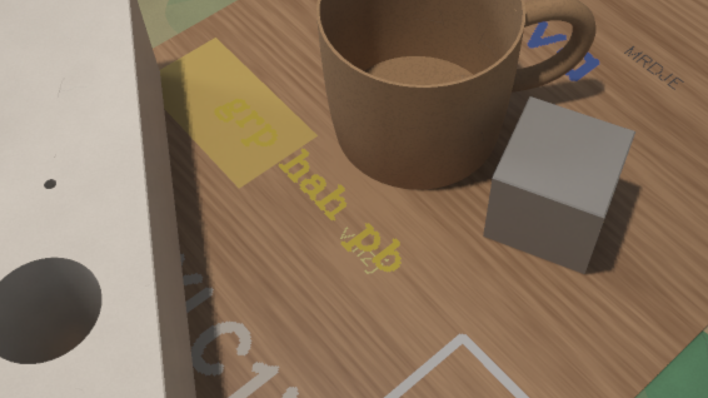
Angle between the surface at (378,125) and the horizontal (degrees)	89°
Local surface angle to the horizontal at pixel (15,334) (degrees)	90°
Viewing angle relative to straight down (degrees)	33°
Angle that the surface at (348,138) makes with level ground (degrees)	85°
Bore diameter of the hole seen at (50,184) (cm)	0.4 cm
